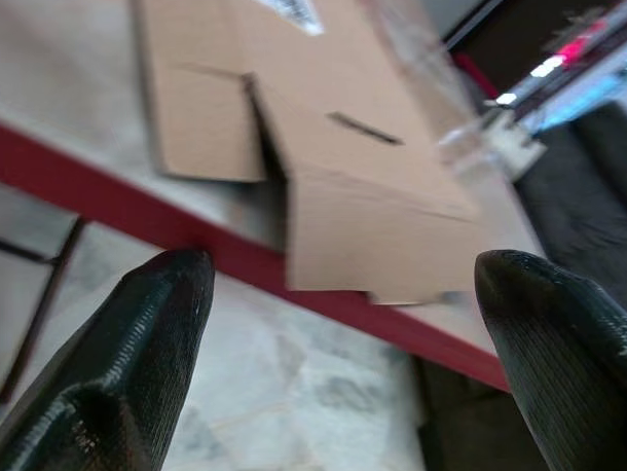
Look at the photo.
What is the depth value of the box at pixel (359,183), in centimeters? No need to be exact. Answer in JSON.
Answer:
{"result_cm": 12}
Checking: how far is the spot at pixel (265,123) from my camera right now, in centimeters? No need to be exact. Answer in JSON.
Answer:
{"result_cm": 11}
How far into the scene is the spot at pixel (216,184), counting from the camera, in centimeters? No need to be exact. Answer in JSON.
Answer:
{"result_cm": 10}
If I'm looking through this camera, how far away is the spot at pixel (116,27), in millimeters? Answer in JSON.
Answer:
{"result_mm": 103}
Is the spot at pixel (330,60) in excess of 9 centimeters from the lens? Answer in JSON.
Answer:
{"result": true}
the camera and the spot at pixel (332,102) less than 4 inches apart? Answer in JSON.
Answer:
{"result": false}
